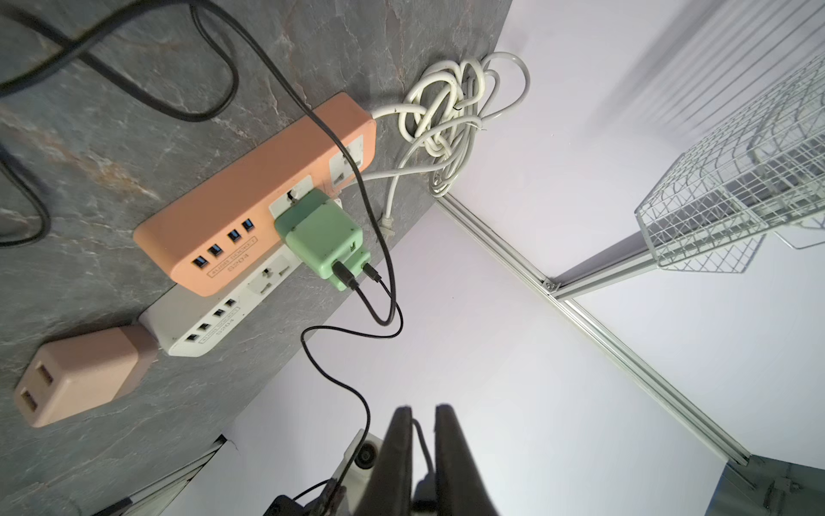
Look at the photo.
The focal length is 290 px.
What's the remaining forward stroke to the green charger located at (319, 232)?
Looks like 11.7 centimetres.
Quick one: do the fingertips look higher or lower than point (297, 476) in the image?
The fingertips are higher in the image.
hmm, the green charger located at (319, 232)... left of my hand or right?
I'd say left.
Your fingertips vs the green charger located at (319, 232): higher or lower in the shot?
The fingertips are lower in the shot.
